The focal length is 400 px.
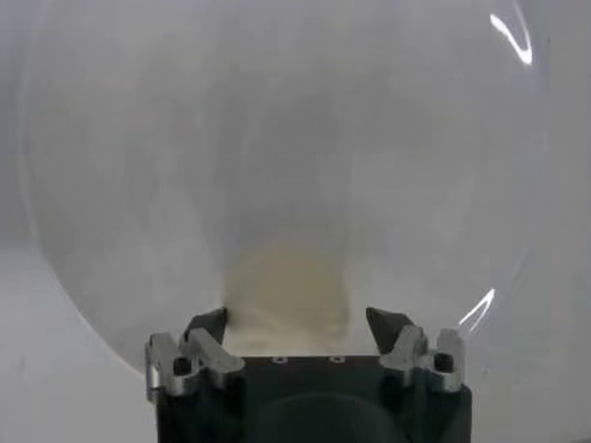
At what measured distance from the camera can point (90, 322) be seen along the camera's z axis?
0.21 m

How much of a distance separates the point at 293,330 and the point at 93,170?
14.6 centimetres

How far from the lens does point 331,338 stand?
0.827ft

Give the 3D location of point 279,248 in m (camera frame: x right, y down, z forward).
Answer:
(-0.010, 0.016, 0.238)

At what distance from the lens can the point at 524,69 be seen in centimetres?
25.2

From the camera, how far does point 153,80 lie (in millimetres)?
207

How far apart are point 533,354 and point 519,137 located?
166mm

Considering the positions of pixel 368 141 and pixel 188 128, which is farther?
pixel 368 141

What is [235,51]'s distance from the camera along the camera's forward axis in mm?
217

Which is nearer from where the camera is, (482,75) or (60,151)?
(60,151)

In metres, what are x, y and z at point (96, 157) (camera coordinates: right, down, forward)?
(-0.104, -0.034, 0.203)

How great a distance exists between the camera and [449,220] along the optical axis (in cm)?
26.6

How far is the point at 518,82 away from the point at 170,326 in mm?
258

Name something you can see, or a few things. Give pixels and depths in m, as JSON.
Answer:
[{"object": "bun", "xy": [289, 289], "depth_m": 0.241}]

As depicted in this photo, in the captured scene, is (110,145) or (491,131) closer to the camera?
(110,145)

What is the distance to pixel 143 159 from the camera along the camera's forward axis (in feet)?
0.69

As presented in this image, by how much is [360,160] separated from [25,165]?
0.18m

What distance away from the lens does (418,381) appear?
0.15m
